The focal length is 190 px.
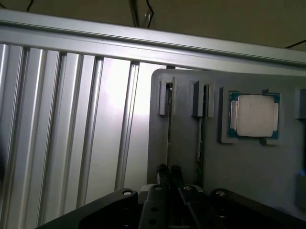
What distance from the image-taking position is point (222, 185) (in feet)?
0.638

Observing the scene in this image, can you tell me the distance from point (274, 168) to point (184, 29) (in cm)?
101.3

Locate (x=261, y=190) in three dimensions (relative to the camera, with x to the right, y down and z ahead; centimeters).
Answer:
(11.4, 7.8, 19.6)

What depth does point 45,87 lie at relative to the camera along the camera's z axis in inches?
7.84

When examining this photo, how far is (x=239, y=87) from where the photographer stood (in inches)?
7.59

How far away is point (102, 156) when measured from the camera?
0.201 meters

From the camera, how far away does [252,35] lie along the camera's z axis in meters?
1.068

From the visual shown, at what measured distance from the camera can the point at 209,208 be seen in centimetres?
8.4

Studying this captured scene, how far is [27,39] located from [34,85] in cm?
4.9

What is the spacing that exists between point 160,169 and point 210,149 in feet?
0.231

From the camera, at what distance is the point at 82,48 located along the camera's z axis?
7.83 inches

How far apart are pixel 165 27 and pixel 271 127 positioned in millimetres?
1000

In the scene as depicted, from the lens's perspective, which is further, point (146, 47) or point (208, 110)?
point (146, 47)

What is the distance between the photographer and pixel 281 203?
7.73 inches

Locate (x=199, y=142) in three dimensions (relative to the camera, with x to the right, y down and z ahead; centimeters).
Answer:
(4.8, 2.6, 19.2)
